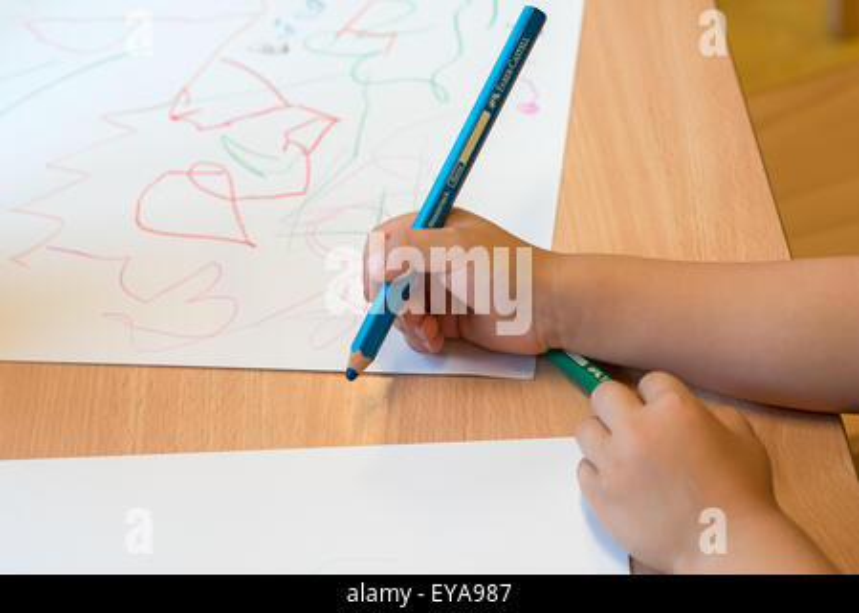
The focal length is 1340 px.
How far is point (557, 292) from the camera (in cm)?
58.1
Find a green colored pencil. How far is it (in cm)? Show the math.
Location: (578, 368)
Edges: (548, 351), (603, 382)
Apparent size = √((603 − 548)² + (382 − 351)²) = 63 px
Physical size ≈ 2.7 cm
Distance = focal length × physical size / apparent size = 1340 × 2.7 / 63 = 57.4 cm
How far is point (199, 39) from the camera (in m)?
0.694
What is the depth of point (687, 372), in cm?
56.9
